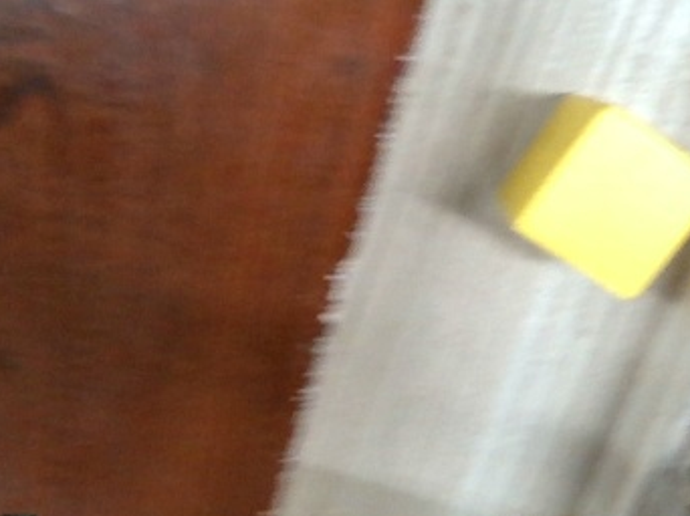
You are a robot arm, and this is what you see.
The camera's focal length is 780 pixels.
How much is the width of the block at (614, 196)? 6.4 centimetres
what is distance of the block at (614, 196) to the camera 25.4 centimetres
